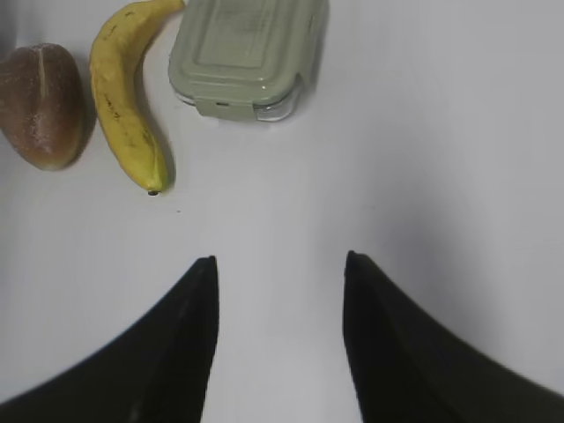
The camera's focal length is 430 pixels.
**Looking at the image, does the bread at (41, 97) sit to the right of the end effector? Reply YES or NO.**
NO

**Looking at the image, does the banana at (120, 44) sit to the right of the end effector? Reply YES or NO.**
NO

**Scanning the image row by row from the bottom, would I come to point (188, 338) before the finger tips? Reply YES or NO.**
YES

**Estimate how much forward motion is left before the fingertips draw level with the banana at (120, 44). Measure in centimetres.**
30.1 centimetres

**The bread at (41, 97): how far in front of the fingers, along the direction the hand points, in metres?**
0.249 metres

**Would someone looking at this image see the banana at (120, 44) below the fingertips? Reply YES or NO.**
NO

